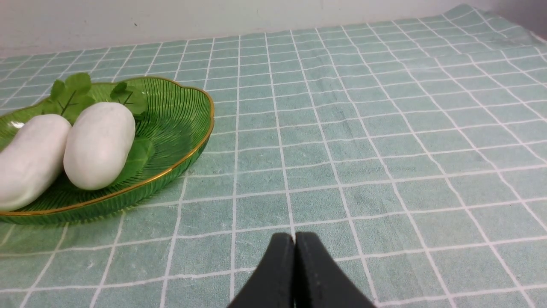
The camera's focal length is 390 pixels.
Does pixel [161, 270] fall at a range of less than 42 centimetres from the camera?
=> yes
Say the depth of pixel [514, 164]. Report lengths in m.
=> Its depth is about 0.36 metres.
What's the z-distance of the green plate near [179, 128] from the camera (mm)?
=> Around 458 millimetres.
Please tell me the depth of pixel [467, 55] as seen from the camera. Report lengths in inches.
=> 23 inches.
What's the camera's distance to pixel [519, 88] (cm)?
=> The depth is 48 centimetres.
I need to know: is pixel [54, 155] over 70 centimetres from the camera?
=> no
